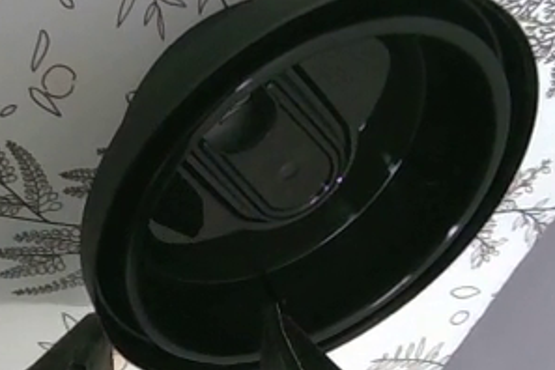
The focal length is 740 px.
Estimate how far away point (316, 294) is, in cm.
16.1
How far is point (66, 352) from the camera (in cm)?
11.8
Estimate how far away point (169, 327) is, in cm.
14.0
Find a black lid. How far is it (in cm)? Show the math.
Location: (311, 154)
Endpoints: (83, 252), (536, 82)
Size in the image = √((536 - 83)² + (252 - 82)²) = 484 px
Physical size ≈ 9.1 cm
Depth = focal length · physical size / size in the image = 740 · 9.1 / 484 = 13.9 cm
